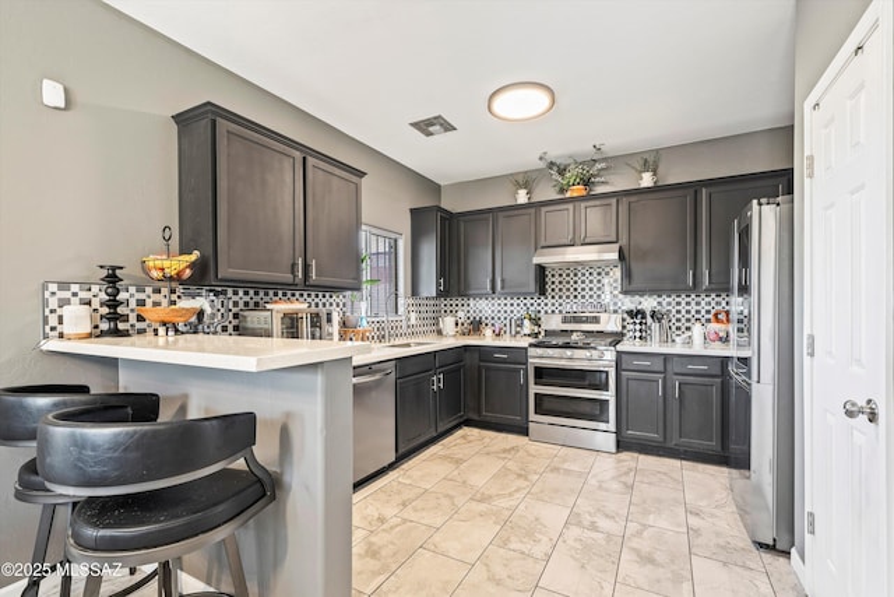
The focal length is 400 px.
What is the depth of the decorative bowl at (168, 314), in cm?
201.8
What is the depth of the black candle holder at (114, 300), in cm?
201.8
